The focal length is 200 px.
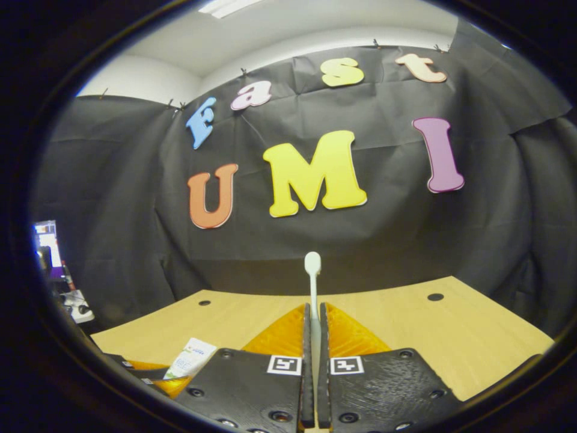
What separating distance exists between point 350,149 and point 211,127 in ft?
2.309

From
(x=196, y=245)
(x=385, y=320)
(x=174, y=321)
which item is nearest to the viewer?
(x=385, y=320)

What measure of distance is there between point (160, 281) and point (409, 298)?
97.9 cm

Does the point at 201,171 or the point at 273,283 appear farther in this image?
the point at 201,171

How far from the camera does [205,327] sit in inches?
17.80

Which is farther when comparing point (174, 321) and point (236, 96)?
point (236, 96)

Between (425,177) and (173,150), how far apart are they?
1.146m

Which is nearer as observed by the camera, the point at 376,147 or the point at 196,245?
the point at 376,147

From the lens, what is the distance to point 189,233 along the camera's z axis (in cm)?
79.7

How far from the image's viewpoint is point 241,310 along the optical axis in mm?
570

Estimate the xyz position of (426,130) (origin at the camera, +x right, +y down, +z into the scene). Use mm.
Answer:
(458, -347, 475)

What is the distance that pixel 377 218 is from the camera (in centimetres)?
56.8

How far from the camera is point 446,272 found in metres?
0.487

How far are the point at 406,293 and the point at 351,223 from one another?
326mm

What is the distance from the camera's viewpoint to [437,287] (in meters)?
0.447

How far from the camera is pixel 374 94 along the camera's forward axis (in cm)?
58.5

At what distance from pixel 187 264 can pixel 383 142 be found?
0.984 m

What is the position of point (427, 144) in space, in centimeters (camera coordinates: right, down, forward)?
(45.2, -28.7, 48.0)

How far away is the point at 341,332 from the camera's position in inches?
3.69

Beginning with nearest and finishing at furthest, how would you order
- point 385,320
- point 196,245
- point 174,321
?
point 385,320 < point 174,321 < point 196,245

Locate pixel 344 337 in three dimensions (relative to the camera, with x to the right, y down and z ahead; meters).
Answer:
(0.030, 0.080, 0.088)

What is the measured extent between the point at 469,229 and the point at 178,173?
1.256m

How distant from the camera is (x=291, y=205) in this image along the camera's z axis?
2.246ft
